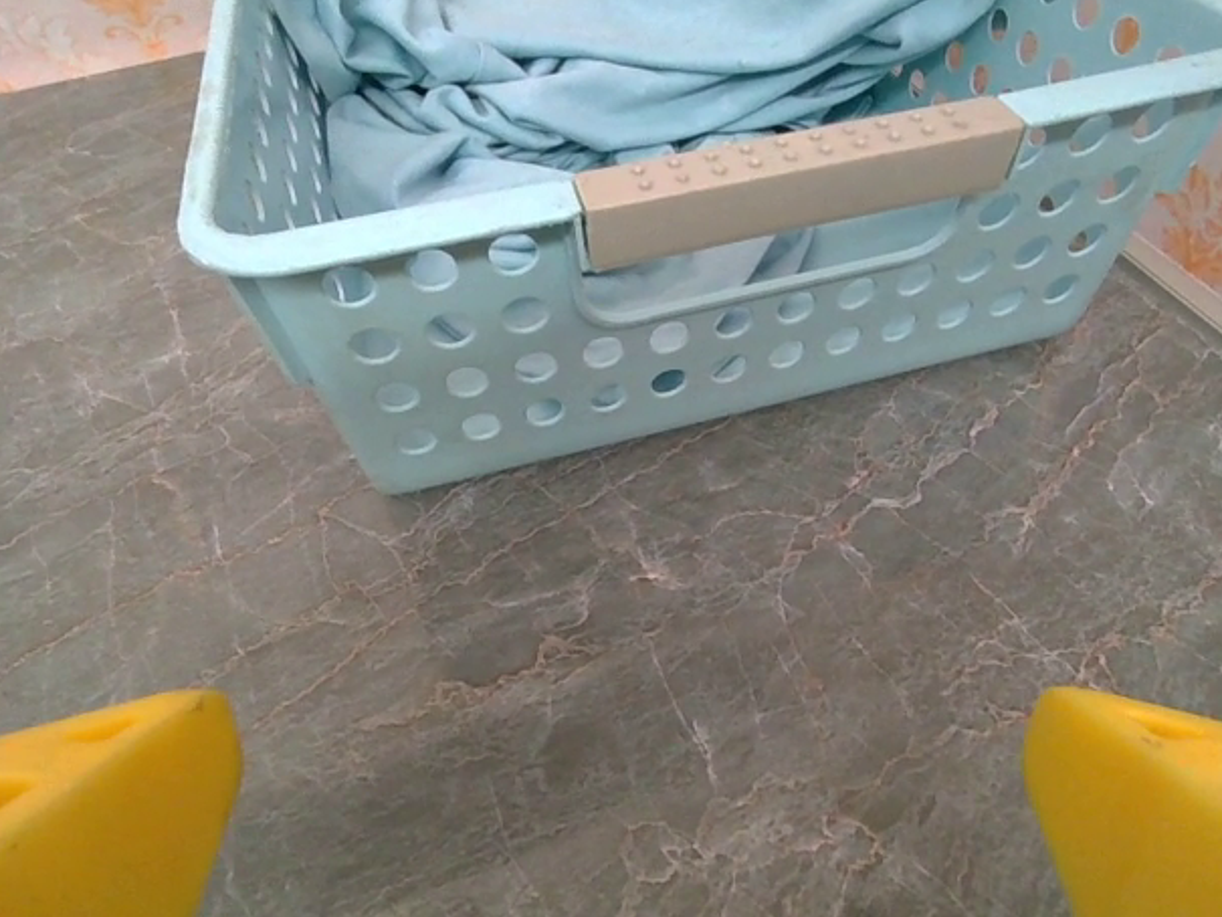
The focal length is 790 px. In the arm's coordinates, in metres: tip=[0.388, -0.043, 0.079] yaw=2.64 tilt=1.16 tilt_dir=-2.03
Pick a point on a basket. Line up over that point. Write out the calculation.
Basket: at (976, 209)
Spot straight below the gripper: (659, 854)
Gap right in the picture: about 0.070 m
Gap up in the picture: about 0.103 m
Picture right, in the arm's axes = (cos(yaw), sin(yaw)) = (cos(2.64), sin(2.64)) = (-0.877, 0.481)
Picture up, in the arm's axes = (-sin(yaw), cos(yaw)) = (-0.481, -0.877)
Move = gap right * picture right + gap up * picture up = 0.070 * (-0.877, 0.481) + 0.103 * (-0.481, -0.877) = (-0.111, -0.057) m
Target = tip + move = (0.388, -0.043) + (-0.111, -0.057) = (0.277, -0.100) m
Length of the move = sqrt((-0.111)^2 + (-0.057)^2) = 0.125 m
Lined up already (within 0.02 m)? 0.125 >= 0.02, so no
